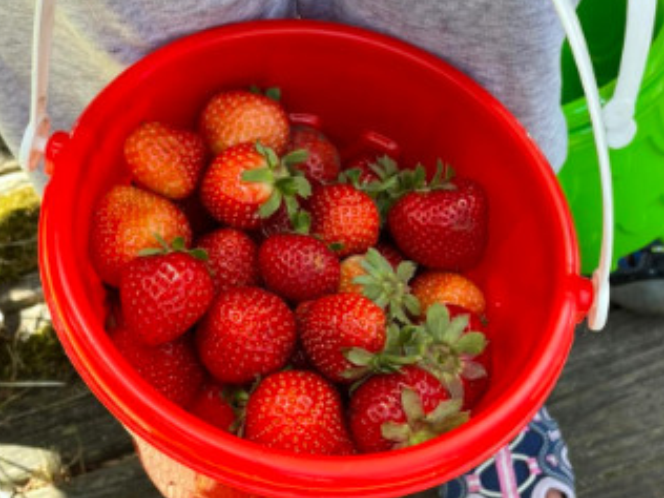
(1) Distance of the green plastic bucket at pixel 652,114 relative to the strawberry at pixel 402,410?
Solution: ~19.6 cm
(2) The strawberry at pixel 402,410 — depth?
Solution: The depth is 52.2 cm.
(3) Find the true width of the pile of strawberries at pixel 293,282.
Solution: 10.8 cm or so.
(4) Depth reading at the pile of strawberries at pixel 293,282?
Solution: Roughly 55.3 cm.
